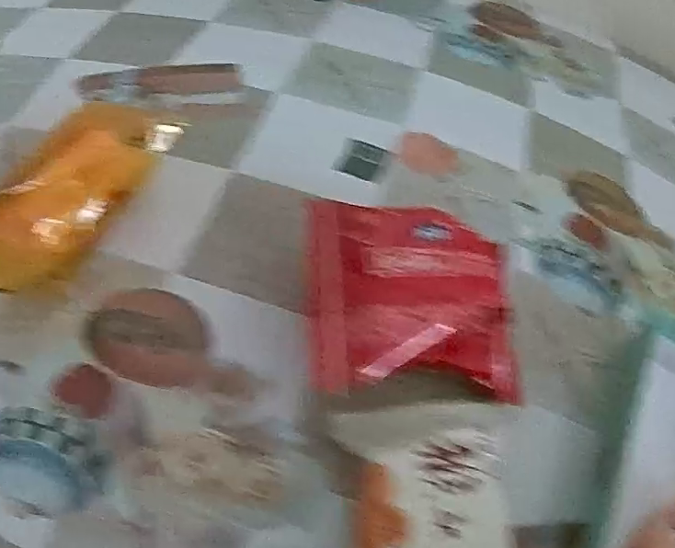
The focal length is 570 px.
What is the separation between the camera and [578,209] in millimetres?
276

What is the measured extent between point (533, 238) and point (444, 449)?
12.5cm

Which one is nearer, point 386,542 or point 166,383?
point 386,542

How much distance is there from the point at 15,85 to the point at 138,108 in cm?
8.8

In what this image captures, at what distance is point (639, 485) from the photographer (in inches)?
7.74

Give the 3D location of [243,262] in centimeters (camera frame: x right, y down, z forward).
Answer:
(-3.8, -0.5, 22.9)

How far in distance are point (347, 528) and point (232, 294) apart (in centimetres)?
10.0

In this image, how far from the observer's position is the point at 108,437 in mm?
182

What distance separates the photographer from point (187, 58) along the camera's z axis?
304 millimetres

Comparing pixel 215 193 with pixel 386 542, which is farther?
pixel 215 193

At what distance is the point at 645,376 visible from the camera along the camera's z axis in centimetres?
19.2

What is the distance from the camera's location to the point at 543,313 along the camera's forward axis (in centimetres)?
23.7

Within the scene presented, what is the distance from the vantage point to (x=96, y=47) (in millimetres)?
308

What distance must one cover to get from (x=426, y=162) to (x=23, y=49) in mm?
257

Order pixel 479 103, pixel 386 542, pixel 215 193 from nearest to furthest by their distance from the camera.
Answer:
pixel 386 542, pixel 215 193, pixel 479 103

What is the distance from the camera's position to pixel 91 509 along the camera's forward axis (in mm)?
166

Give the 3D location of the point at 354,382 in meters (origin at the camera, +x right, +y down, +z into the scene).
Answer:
(0.005, 0.033, 0.173)

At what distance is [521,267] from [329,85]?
0.139 metres

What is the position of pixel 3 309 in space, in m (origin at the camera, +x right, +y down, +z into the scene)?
(-0.136, 0.009, 0.204)

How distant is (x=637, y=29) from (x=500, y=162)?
24.1 centimetres

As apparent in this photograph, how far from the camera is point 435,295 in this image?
7.39 inches

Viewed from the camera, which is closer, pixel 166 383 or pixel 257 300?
pixel 166 383

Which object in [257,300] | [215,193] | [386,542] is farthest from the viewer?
[215,193]
